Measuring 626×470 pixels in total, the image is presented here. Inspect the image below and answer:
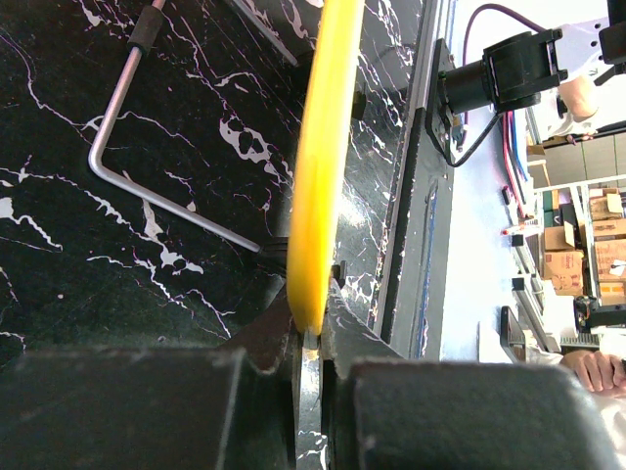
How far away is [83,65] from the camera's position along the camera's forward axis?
170mm

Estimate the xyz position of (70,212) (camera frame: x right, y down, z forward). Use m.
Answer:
(-0.103, -0.011, 0.160)

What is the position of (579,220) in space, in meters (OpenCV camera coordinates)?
(2.423, -0.162, 3.449)

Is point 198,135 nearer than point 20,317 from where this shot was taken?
No

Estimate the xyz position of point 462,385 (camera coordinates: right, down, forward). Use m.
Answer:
(0.013, 0.013, 0.033)

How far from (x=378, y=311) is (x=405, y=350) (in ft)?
0.200

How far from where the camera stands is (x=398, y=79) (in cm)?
45.7

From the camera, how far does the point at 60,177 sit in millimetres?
158

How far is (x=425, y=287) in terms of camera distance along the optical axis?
1.444 ft

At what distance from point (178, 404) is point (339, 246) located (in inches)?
11.30

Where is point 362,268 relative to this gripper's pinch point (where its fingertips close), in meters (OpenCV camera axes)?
(0.045, 0.008, 0.193)

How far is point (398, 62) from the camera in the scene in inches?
18.25

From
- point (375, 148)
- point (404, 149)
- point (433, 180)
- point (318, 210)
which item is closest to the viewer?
point (318, 210)

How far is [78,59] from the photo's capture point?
0.553ft

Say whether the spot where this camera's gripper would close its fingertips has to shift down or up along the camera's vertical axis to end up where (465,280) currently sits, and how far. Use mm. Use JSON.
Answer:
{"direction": "down", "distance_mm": 43}

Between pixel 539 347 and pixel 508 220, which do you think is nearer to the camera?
pixel 508 220

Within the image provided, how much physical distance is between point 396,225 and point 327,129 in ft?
1.132

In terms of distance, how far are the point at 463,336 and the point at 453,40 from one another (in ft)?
1.644

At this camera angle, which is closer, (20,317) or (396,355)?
(396,355)

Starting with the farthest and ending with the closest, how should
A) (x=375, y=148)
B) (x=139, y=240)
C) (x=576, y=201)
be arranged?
(x=576, y=201)
(x=375, y=148)
(x=139, y=240)

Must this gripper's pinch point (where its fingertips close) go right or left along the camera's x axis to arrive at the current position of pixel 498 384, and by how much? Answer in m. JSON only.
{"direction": "right", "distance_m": 0.018}

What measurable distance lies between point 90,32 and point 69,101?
37 millimetres

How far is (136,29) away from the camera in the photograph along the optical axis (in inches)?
7.45

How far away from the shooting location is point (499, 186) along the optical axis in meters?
0.832

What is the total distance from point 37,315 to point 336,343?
0.413ft

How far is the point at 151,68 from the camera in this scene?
196 millimetres

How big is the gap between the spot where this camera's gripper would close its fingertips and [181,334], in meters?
0.085
